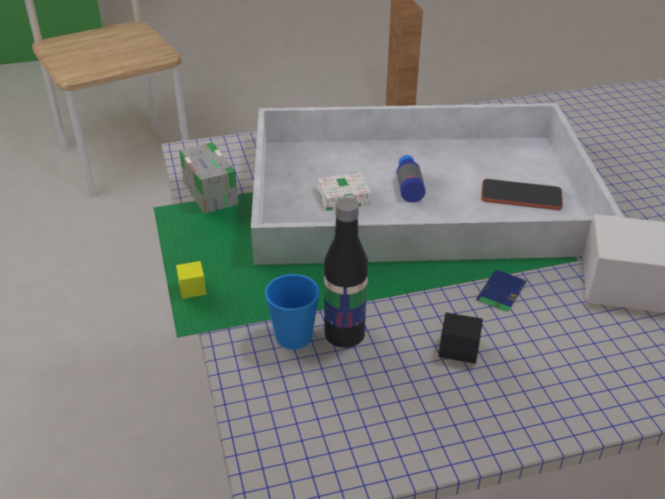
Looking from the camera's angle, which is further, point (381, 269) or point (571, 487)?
point (571, 487)

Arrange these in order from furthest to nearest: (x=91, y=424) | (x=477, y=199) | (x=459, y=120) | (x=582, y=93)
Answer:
(x=91, y=424) → (x=582, y=93) → (x=459, y=120) → (x=477, y=199)

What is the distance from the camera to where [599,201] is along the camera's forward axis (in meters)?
1.31

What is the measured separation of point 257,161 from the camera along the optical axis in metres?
1.36

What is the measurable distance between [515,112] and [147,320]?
130.3 centimetres

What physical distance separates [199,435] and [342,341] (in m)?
1.01

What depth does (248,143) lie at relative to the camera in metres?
1.56

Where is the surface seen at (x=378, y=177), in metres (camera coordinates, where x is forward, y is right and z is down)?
(1.457, 0.088, -0.137)

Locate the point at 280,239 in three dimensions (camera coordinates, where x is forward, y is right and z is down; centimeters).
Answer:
(122.5, -8.3, -1.5)

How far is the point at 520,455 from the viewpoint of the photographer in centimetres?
96.1

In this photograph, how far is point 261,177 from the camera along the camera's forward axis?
134.9cm

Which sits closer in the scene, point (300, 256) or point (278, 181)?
point (300, 256)

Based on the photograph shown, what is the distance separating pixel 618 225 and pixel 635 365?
0.756 ft

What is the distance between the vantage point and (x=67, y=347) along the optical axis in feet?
7.30

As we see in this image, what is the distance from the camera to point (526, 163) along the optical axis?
1.50 meters

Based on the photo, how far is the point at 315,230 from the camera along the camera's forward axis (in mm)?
1217

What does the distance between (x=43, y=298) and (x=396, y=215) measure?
146.4 centimetres

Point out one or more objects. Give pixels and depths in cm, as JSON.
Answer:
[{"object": "bottle", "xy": [345, 279], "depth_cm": 102.8}, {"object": "block", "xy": [460, 338], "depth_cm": 106.0}, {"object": "cup", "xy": [293, 321], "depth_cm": 105.8}]
